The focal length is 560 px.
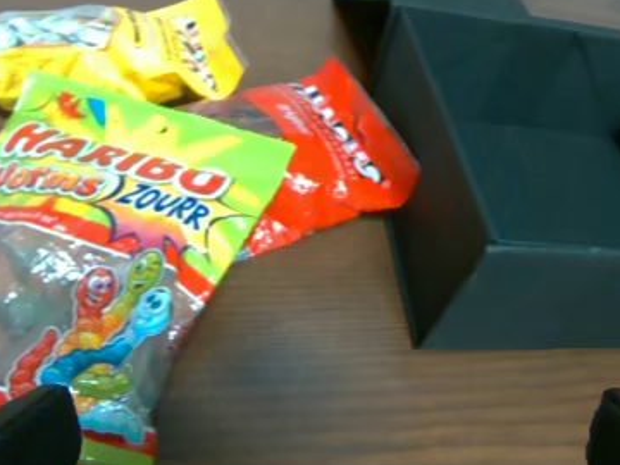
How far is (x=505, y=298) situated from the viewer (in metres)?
0.231

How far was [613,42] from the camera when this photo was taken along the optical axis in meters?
0.348

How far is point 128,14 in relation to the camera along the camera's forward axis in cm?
32.2

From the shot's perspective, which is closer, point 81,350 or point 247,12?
point 81,350

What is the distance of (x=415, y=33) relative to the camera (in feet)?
1.068

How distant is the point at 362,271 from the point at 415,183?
52 millimetres

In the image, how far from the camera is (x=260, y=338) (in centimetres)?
25.2

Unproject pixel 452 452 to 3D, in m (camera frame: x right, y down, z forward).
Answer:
(0.059, 0.092, 0.233)

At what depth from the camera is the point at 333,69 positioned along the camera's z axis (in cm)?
34.2

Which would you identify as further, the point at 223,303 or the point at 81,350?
the point at 223,303

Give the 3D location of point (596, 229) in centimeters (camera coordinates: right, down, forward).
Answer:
(17.8, -0.2, 34.0)

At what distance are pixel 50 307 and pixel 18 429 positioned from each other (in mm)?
144

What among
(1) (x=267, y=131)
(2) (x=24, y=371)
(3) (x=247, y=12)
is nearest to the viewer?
(2) (x=24, y=371)

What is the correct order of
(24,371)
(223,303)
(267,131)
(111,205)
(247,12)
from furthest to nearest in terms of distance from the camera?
(247,12) → (267,131) → (223,303) → (111,205) → (24,371)

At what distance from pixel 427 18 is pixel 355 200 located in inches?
4.85

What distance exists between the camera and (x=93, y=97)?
281mm

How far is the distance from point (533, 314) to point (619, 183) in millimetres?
186

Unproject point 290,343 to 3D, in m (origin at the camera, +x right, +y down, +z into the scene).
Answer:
(-0.009, 0.050, 0.253)

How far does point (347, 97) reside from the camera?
33.0cm

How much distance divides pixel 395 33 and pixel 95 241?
0.205 m

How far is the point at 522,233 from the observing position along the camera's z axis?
0.325 m

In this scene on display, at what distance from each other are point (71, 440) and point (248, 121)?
0.704ft

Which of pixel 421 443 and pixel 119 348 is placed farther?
pixel 421 443
